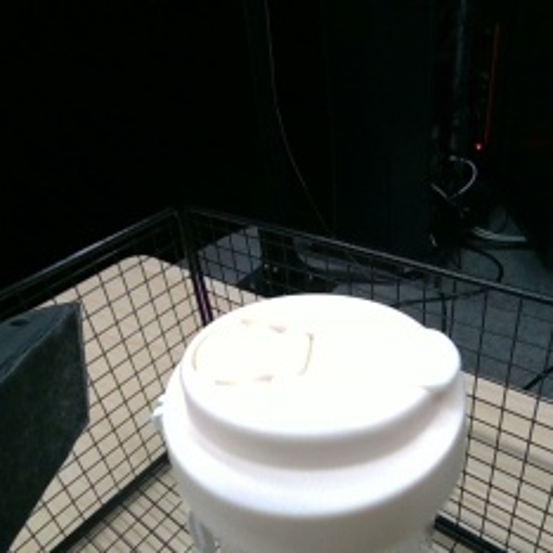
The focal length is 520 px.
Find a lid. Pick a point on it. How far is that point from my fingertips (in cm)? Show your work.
Where the fingertips would meet: at (316, 313), depth ≈ 11.2 cm
Lid: at (320, 391), depth ≈ 12.9 cm
Ahead = object depth − fingertip depth = 12.9 − 11.2 = 1.7 cm
Right of the fingertips ≈ 0.2 cm
Down from the fingertips ≈ 2.0 cm
Straight-line distance = √(ahead² + right² + down²) = √(1.7² + 0.2² + 2.0²) = 2.6 cm
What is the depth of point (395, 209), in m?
1.629
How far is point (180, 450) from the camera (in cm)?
12.9
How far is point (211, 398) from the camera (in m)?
0.130
